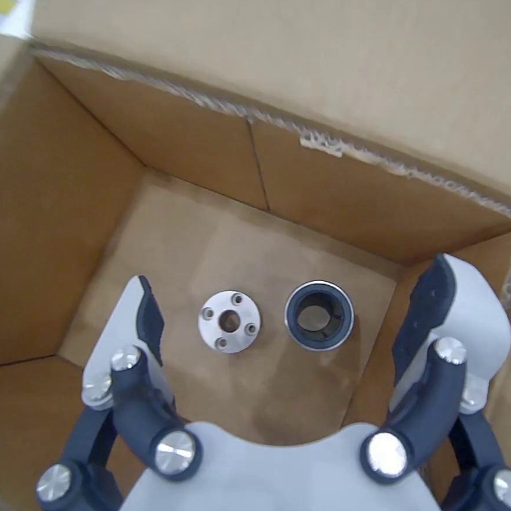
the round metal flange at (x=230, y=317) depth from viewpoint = 262 mm
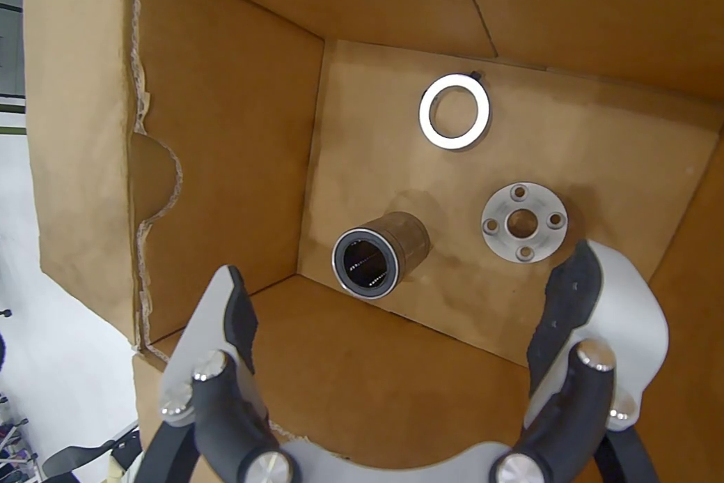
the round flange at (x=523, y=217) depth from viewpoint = 233 mm
